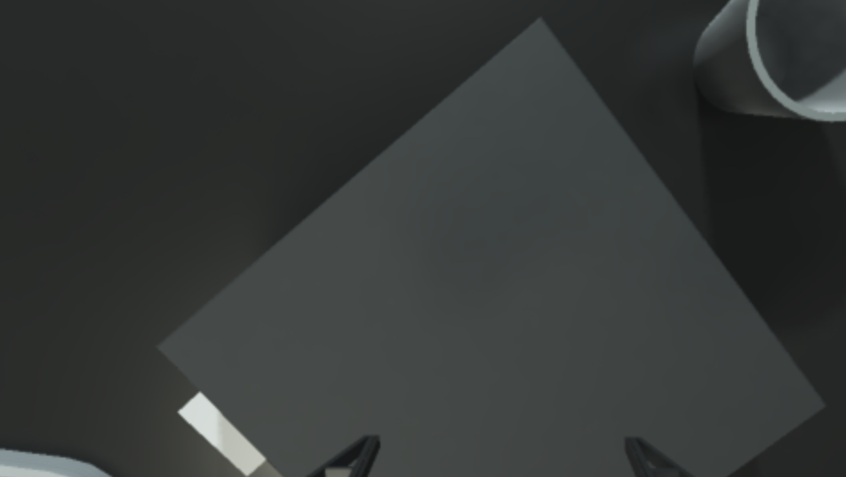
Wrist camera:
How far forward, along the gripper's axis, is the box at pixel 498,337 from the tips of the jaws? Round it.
~2in
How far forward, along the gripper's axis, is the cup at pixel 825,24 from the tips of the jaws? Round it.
~5in
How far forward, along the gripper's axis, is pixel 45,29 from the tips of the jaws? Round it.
~6in
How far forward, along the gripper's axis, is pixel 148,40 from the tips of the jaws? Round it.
~6in
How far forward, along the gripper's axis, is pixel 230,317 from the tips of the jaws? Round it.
~2in
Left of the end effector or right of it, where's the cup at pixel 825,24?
right
